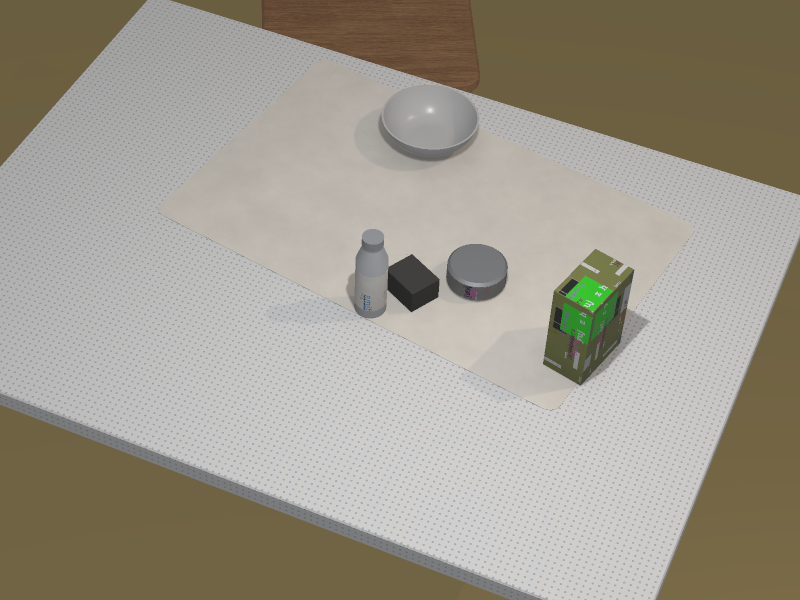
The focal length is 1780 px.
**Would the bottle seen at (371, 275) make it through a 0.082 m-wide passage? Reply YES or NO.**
YES.

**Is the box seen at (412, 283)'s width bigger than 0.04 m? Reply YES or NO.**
YES.

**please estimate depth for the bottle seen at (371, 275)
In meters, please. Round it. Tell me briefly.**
Around 2.4 m.

